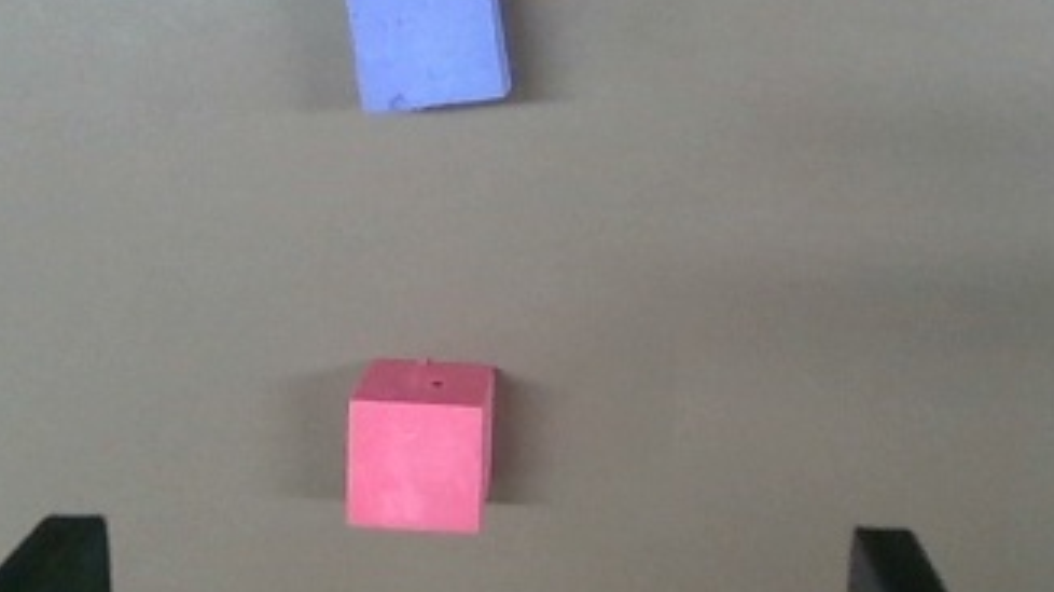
Quick check: is the pinkish-red cube at pixel (415, 415) more than 34 mm wide? Reply YES or NO. -> YES
Against the purple-blue cube at pixel (431, 43), is the pinkish-red cube at pixel (415, 415) down or up in the picture? -> down
